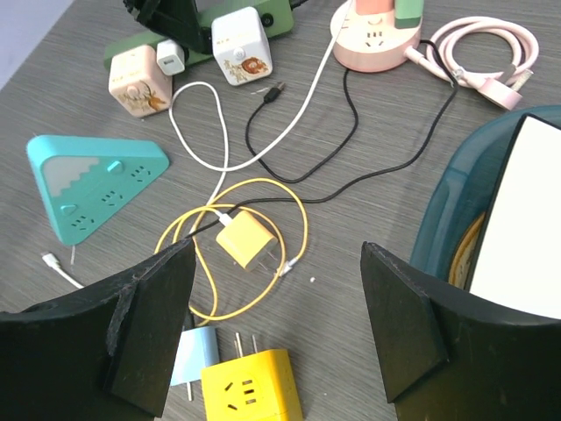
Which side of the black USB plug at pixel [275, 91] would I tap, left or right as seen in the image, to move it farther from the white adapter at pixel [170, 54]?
left
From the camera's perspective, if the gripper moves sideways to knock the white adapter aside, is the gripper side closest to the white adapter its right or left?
left
